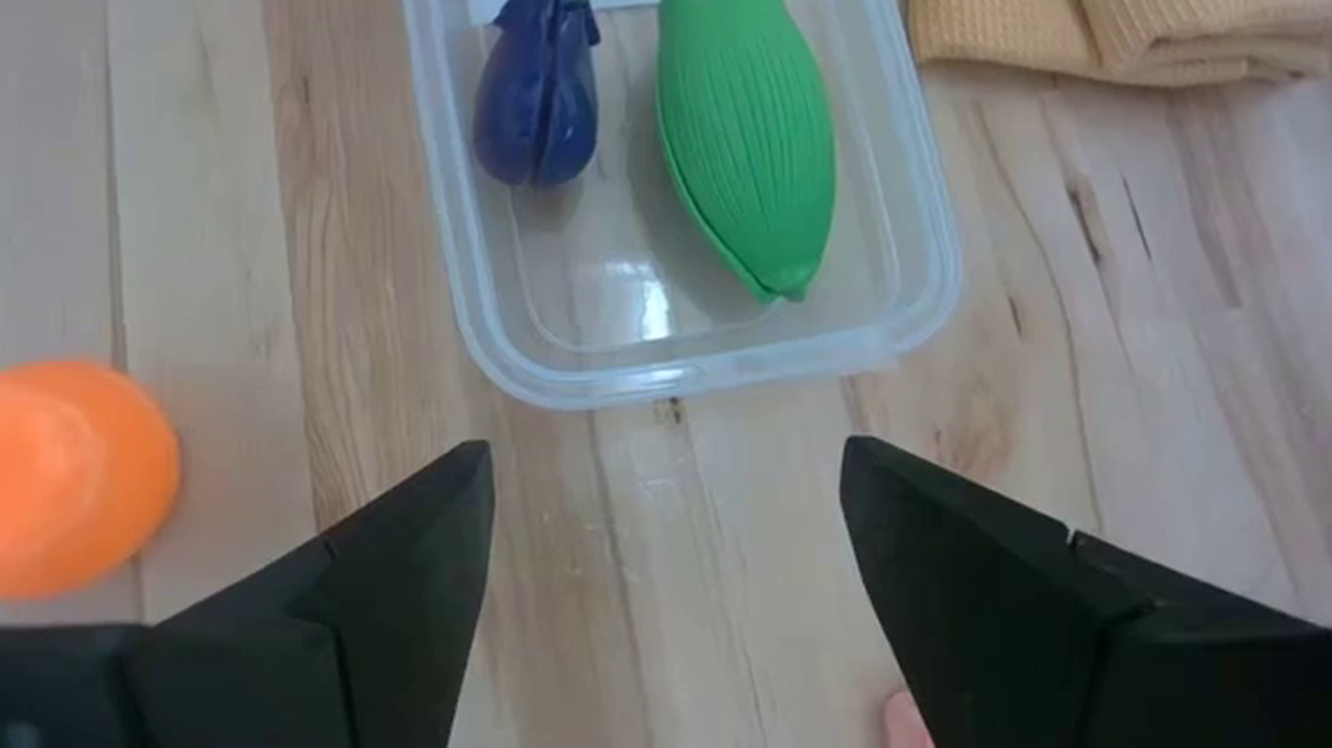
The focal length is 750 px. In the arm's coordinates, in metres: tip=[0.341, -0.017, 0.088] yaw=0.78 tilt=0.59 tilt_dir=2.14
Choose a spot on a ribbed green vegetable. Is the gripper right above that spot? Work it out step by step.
Ribbed green vegetable: pixel (746, 123)
Spot straight below the gripper: (586, 484)
Error right in the image ≈ 0.036 m
Error up in the image ≈ 0.090 m
Image right, in the arm's axes = (cos(yaw), sin(yaw)) = (cos(0.78), sin(0.78)) = (0.711, 0.703)
Image up, in the arm's axes = (-sin(yaw), cos(yaw)) = (-0.703, 0.711)
Move = error right · image right + error up · image up = 0.036 · (0.711, 0.703) + 0.090 · (-0.703, 0.711) = (-0.038, 0.089) m
Goal = tip + move = (0.341, -0.017) + (-0.038, 0.089) = (0.303, 0.072) m
Distance to move = √((-0.038)² + 0.089²) = 0.097 m
Lined up (within 0.02 m)? 0.097 ≥ 0.02, so no
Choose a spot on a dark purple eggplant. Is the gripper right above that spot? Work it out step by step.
Dark purple eggplant: pixel (534, 95)
Spot straight below the gripper: (586, 484)
Error right in the image ≈ -0.018 m
Error up in the image ≈ 0.098 m
Image right, in the arm's axes = (cos(yaw), sin(yaw)) = (cos(0.78), sin(0.78)) = (0.711, 0.703)
Image up, in the arm's axes = (-sin(yaw), cos(yaw)) = (-0.703, 0.711)
Move = error right · image right + error up · image up = -0.018 · (0.711, 0.703) + 0.098 · (-0.703, 0.711) = (-0.082, 0.057) m
Goal = tip + move = (0.341, -0.017) + (-0.082, 0.057) = (0.259, 0.040) m
Distance to move = √((-0.082)² + 0.057²) = 0.100 m
Lined up (within 0.02 m)? 0.100 ≥ 0.02, so no
